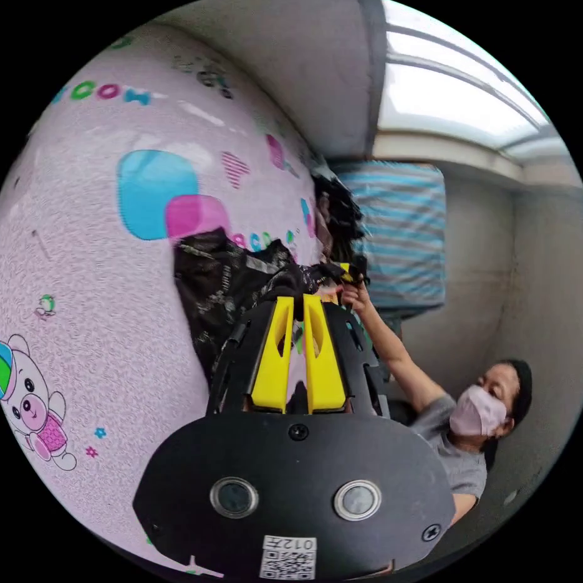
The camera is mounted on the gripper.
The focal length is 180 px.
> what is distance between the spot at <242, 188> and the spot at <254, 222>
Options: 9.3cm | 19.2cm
9.3cm
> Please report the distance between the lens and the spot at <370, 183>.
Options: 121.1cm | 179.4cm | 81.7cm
121.1cm
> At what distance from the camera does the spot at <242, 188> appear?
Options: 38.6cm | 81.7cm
38.6cm
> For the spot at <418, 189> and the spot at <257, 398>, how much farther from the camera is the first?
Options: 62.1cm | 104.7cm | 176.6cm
104.7cm
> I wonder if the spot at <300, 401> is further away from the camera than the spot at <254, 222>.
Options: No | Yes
Yes
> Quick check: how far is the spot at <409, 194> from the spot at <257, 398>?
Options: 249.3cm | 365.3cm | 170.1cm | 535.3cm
170.1cm
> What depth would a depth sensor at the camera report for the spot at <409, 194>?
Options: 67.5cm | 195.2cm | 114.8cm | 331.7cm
114.8cm
